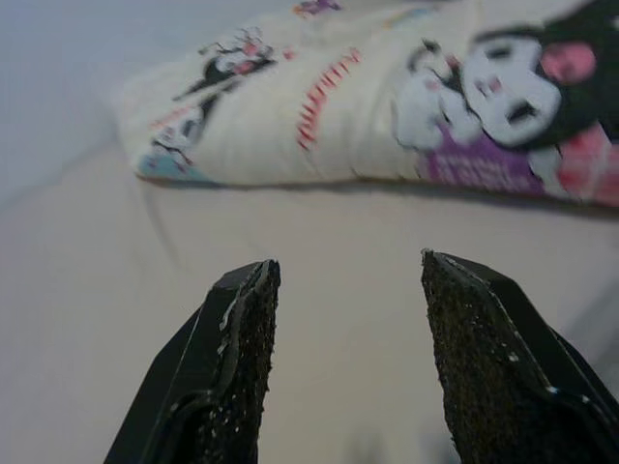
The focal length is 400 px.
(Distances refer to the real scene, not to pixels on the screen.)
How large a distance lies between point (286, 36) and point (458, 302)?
0.836 m

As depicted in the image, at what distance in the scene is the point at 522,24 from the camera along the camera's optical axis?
0.363 m

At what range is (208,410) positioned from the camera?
0.060 metres

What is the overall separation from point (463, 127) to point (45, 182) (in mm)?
875

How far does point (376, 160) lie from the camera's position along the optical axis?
402mm

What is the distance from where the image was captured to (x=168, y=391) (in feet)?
0.203

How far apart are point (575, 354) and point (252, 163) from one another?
46.0cm

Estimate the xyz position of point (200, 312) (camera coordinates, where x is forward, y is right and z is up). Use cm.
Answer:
(7.5, -2.1, -1.5)

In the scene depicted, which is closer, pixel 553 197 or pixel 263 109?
pixel 553 197

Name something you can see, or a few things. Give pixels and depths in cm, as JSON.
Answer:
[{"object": "blanket", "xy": [339, 116], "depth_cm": 40.6}]

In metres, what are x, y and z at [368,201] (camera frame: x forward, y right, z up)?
(0.436, 0.062, 0.034)

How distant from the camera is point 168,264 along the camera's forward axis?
482 mm

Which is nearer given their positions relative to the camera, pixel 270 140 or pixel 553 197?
pixel 553 197

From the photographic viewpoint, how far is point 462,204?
386 mm

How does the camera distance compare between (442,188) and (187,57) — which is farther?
(187,57)

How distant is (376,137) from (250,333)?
0.334 meters

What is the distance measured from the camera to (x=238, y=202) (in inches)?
20.65

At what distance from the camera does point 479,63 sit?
0.344 metres
